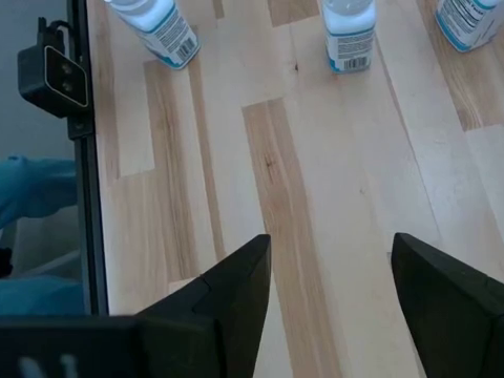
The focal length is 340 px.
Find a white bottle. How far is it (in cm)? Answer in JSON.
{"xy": [354, 57], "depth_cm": 27.9}
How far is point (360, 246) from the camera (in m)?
0.266
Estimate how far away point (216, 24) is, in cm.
33.1
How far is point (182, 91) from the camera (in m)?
0.318
